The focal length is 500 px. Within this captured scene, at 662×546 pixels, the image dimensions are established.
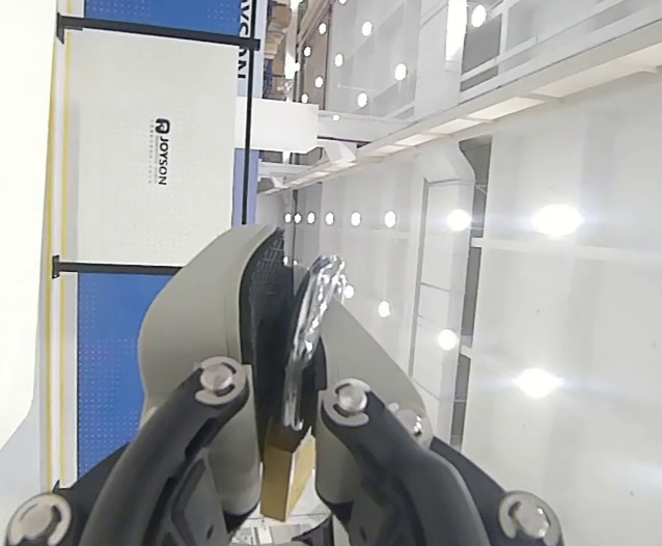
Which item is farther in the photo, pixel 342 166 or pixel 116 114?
pixel 342 166

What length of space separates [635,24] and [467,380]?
215.71 inches

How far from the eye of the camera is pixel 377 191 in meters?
9.92

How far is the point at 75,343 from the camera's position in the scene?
3201mm

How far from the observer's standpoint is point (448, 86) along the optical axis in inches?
301.70

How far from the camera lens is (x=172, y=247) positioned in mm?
3218

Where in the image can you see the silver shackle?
(316, 317)

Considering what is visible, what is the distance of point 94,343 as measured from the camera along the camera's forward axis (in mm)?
3221

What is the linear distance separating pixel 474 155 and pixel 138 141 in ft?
20.27

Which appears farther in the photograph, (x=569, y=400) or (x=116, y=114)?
(x=569, y=400)

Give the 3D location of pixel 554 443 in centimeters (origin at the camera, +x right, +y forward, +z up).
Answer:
(306.8, 689.2, -234.4)

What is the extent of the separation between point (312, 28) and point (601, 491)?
9.59 metres

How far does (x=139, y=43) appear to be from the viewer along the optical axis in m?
3.00

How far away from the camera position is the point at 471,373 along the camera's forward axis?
8241mm

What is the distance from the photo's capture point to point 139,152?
308.2 centimetres

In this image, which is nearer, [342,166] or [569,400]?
[569,400]

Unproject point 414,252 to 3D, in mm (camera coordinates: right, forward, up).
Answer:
(1503, 9075, 365)

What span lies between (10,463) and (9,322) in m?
2.61
